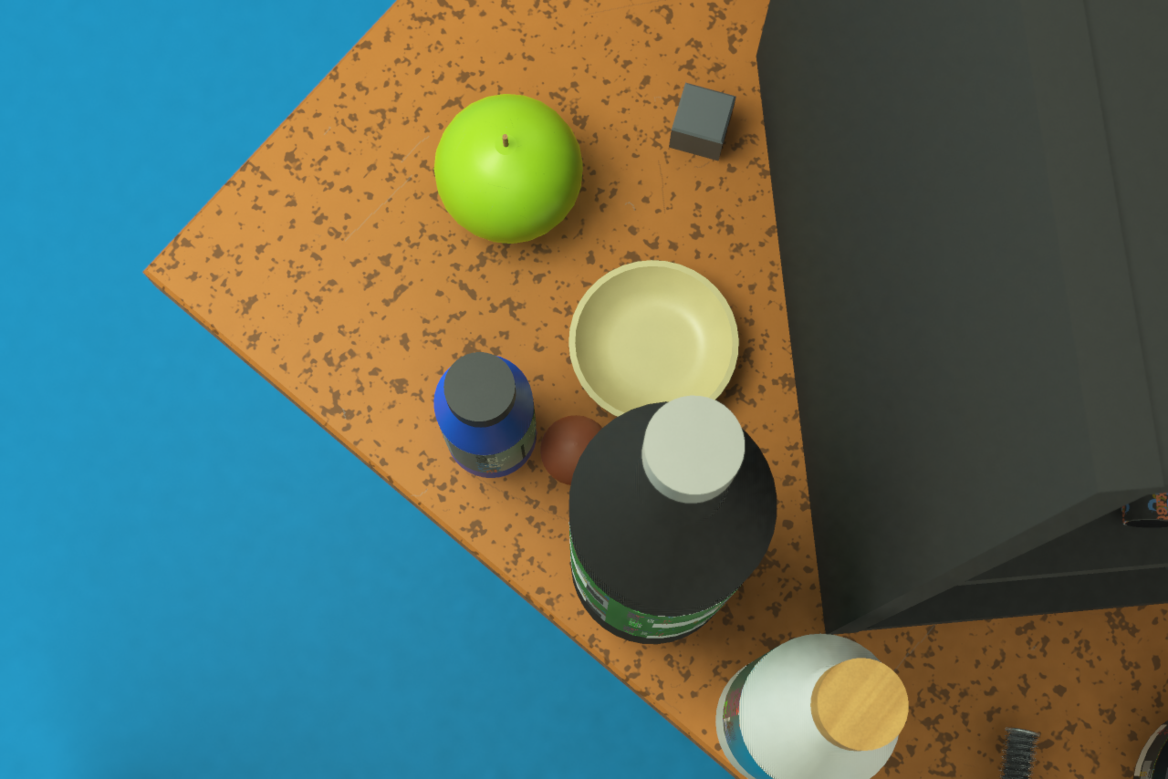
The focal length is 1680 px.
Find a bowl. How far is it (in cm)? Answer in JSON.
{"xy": [652, 337], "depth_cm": 81.4}
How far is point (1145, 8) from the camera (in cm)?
40.1
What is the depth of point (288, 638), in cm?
155.9
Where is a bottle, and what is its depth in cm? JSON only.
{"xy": [486, 414], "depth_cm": 70.6}
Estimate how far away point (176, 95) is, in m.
1.676
